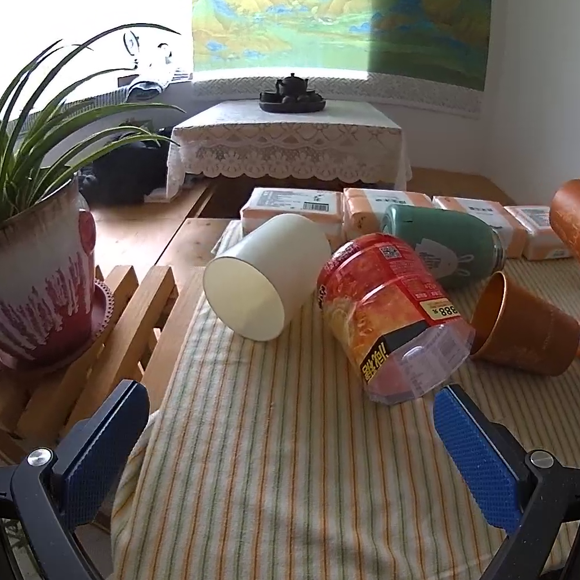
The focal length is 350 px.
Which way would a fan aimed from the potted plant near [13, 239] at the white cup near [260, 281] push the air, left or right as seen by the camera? right
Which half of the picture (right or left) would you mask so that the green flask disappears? right
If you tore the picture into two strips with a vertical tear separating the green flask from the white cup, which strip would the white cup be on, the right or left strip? left
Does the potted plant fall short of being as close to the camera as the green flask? no
